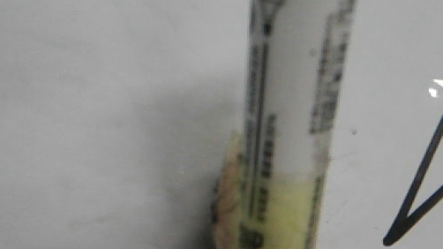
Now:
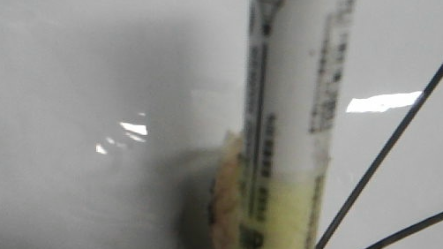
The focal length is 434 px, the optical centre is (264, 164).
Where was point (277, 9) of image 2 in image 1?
moved
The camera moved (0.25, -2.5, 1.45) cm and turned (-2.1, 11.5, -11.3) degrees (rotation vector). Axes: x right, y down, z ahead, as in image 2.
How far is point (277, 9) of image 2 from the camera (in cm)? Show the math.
Match in image 1: it moved, so can't triangulate
Depth by eye ≈ 6.3 cm
